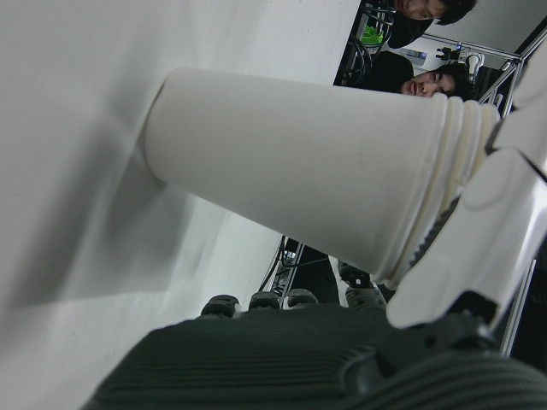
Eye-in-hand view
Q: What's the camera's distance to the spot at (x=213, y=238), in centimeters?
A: Its depth is about 28.4 cm.
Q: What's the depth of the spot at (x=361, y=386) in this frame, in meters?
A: Somewhere near 0.074 m.
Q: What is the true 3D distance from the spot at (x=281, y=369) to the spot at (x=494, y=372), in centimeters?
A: That's roughly 3.8 cm.
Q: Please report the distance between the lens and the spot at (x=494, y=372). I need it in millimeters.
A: Estimated at 66 mm.
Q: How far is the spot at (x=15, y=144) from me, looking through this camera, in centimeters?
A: I'd say 10.4 cm.
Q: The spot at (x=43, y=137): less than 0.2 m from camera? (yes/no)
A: yes
